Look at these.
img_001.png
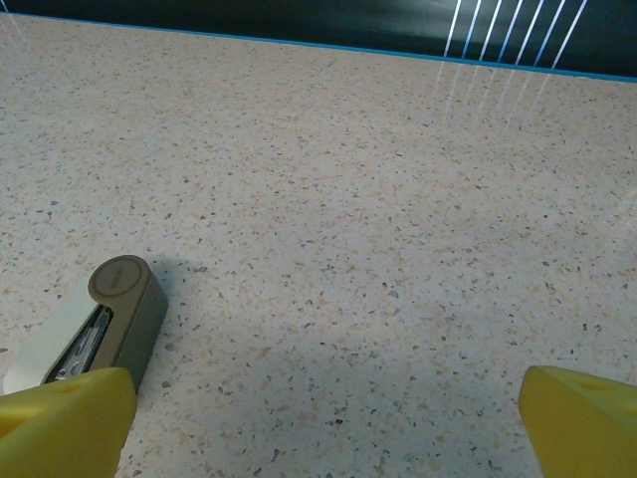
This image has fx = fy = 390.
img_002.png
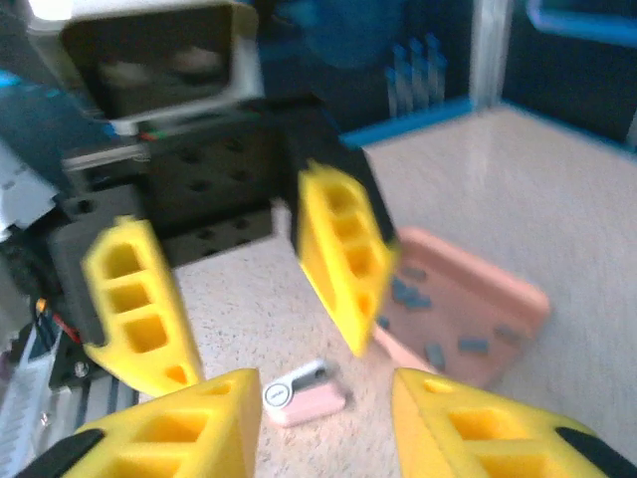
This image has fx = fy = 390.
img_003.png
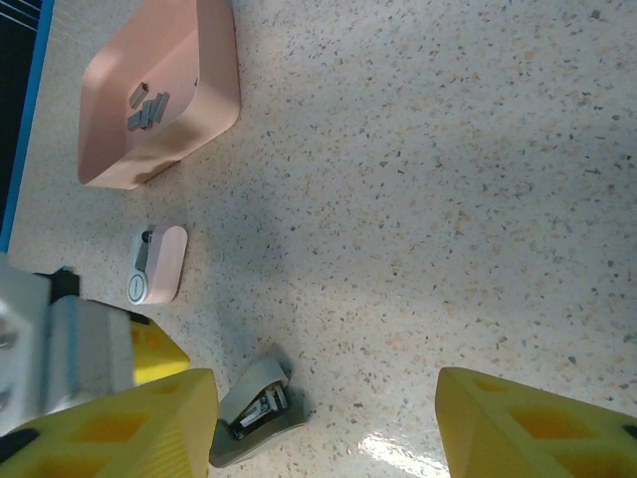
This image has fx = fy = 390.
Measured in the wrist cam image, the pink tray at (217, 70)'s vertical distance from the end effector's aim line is 6.0 cm up.
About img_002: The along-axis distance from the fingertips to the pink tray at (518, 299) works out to 23.5 cm.
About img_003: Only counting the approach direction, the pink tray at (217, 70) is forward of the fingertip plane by 23.3 cm.
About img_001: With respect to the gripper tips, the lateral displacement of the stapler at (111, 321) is 8.5 cm left.
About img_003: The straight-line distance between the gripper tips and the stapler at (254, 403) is 14.7 cm.
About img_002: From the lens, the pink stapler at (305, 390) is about 32.7 cm away.
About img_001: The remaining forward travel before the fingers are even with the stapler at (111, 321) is 5.7 cm.
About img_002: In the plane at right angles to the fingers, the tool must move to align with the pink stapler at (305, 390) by 1.5 cm left and 18.4 cm down.
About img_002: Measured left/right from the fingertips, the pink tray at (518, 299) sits 18.3 cm right.
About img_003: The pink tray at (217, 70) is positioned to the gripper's left.
